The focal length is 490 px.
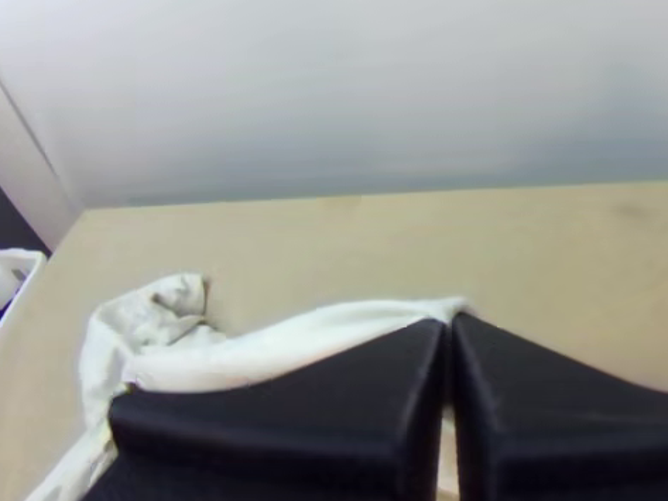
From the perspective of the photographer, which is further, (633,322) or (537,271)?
(537,271)

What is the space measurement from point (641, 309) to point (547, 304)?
7.6 centimetres

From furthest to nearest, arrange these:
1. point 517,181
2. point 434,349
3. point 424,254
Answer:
point 517,181, point 424,254, point 434,349

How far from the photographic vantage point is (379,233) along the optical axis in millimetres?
488

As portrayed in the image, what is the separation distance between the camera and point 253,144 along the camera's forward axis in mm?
735

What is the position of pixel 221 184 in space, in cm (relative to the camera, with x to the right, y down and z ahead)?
(-20.3, -11.2, 84.2)

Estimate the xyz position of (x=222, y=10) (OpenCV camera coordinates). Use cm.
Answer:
(-16.2, -30.5, 57.3)

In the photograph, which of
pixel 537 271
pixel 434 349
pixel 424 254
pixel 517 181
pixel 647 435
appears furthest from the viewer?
pixel 517 181

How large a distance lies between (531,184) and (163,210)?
535 mm

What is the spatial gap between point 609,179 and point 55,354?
0.770m

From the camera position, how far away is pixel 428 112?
57.2cm

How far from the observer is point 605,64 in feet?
1.414

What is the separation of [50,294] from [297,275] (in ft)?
1.577

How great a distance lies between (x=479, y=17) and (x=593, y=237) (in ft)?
0.867

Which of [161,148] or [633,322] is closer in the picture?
[633,322]

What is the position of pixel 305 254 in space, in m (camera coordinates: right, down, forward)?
(-0.030, 0.005, 0.511)

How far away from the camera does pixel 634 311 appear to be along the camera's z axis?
0.310 metres

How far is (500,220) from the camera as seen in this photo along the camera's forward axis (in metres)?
0.432

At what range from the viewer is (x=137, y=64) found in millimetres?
707

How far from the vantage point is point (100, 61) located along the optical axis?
738mm

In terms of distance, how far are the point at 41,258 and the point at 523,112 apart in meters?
0.837

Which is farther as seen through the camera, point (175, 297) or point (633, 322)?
point (175, 297)

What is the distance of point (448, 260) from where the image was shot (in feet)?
1.400
